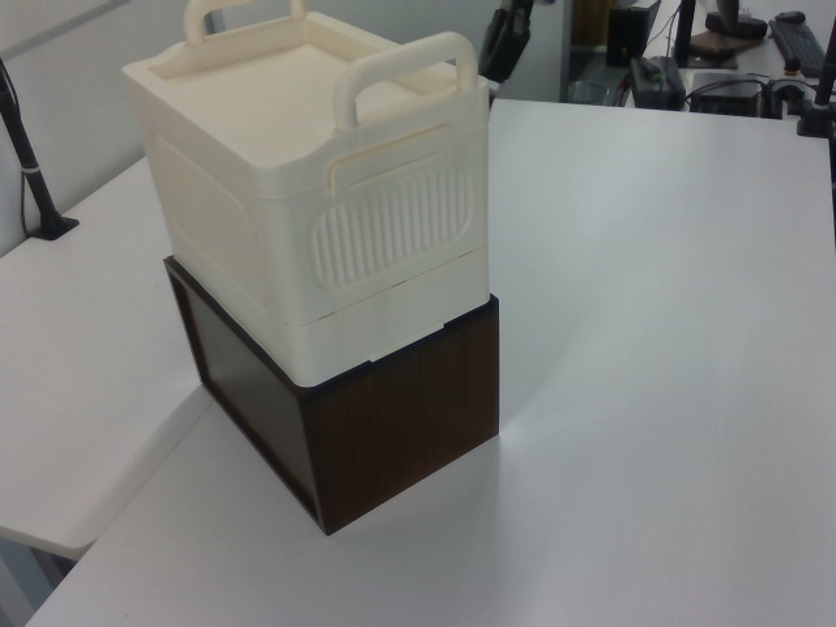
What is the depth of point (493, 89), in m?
0.851
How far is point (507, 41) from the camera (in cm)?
79.5
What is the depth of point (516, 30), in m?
0.788
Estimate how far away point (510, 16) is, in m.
0.804
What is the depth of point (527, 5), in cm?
80.3
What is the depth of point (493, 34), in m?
0.829
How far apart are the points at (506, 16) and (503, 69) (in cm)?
5.2
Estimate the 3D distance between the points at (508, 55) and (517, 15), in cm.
4.0
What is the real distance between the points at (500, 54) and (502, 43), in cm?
1.3
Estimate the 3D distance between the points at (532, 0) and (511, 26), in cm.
4.2
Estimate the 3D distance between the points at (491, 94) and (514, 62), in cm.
4.8
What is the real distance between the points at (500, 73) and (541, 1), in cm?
8.1
